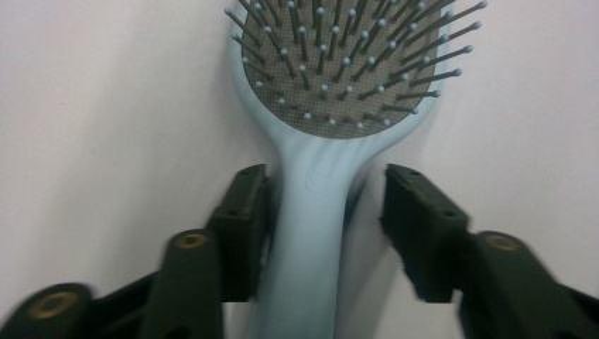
Query: How much more depth does the point at 548,151 have than the point at 349,158? Round it.
Result: Around 1 inch deeper.
Query: Is the point at 325,57 less than 1 inch away from where the picture was taken?
Result: no
Query: Tell me how far into the scene the point at 437,163 sits, measured from the camera. Round it.
Result: Depth: 5 inches.
Query: How far does the point at 441,273 lie from the point of view of this shot? Round it.
Result: The point at 441,273 sits about 3 inches away.
